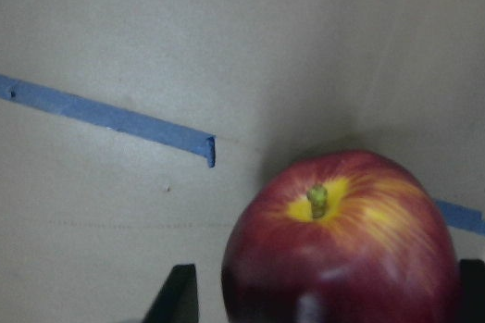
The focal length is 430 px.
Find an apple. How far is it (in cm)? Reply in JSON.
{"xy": [340, 253], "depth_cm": 11.8}
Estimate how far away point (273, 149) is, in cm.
16.7
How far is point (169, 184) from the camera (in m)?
0.175
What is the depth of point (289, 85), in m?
0.159
